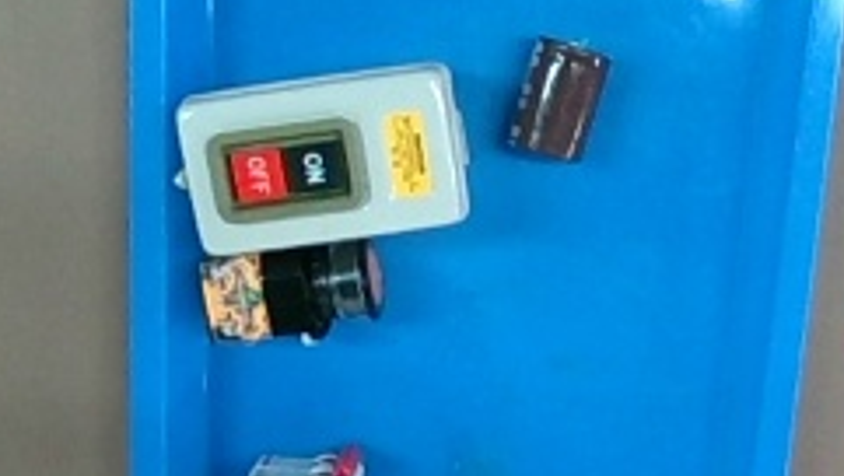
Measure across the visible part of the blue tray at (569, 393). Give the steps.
Real span: about 26.3 cm
Opposite edges: (130, 250), (807, 300)
Span in pixels = sqrt((807 - 130)^2 + (300 - 250)^2) = 679 px
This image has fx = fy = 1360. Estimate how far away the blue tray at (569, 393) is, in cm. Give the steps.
Distance from the camera = focal length * real span / span in pixels = 1360 * 26.3 / 679 = 52.7 cm
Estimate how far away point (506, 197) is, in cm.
54.5
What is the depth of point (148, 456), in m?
0.542
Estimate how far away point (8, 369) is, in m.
0.563
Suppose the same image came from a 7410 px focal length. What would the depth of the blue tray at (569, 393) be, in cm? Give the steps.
Distance from the camera = focal length * real span / span in pixels = 7410 * 26.3 / 679 = 287.0 cm
